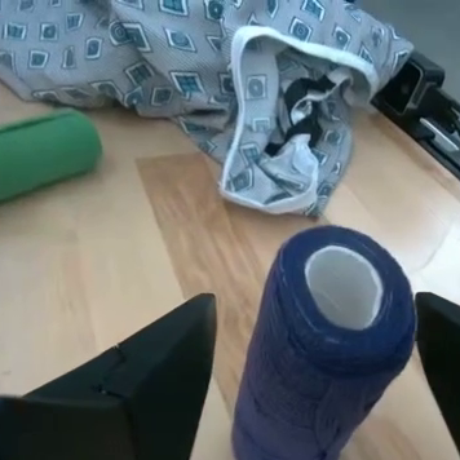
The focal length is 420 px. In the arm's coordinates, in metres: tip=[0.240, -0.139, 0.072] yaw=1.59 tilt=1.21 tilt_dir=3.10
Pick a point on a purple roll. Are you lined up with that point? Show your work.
Purple roll: at (326, 343)
Spot straight below the gripper: (321, 309)
Error right in the image ≈ -0.004 m
Error up in the image ≈ -0.021 m
Image right, in the arm's axes = (cos(yaw), sin(yaw)) = (cos(1.59), sin(1.59)) = (-0.019, 1.000)
Image up, in the arm's axes = (-sin(yaw), cos(yaw)) = (-1.000, -0.019)
Move = error right × image right + error up × image up = -0.004 × (-0.019, 1.000) + (-0.021) × (-1.000, -0.019) = (0.021, -0.004) m
New position = tip + move = (0.240, -0.139) + (0.021, -0.004) = (0.261, -0.143) m
Distance to move = √(0.021² + (-0.004)²) = 0.021 m
Lined up (within 0.02 m)? 0.021 ≥ 0.02, so no
